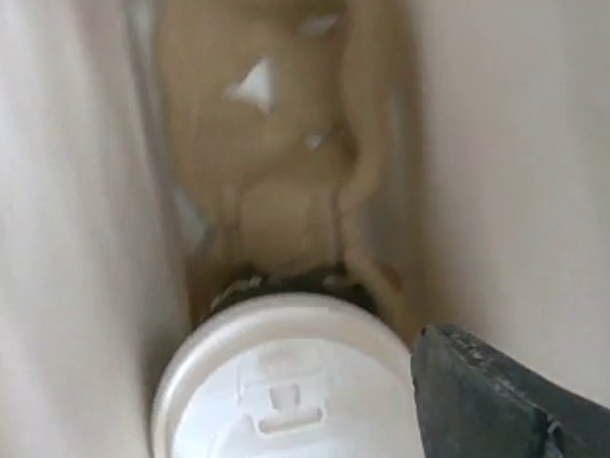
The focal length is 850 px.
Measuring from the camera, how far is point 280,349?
10.15 inches

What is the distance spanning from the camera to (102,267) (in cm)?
25.1

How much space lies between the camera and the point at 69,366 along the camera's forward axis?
0.22 meters

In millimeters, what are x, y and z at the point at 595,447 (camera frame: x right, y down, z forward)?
(30, 23, 91)

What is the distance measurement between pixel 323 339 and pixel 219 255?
9.1 centimetres

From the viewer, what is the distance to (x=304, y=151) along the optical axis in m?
0.32

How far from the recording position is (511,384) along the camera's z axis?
0.11 metres

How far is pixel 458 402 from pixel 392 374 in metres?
0.14

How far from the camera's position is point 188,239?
33.9 centimetres

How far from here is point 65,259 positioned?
22.5 cm

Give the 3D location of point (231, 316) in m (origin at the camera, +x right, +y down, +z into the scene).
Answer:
(-0.023, 0.026, 0.257)

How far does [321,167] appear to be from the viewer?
320 millimetres

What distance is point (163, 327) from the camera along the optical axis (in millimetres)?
302

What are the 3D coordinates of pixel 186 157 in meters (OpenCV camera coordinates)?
(-0.047, -0.028, 0.328)
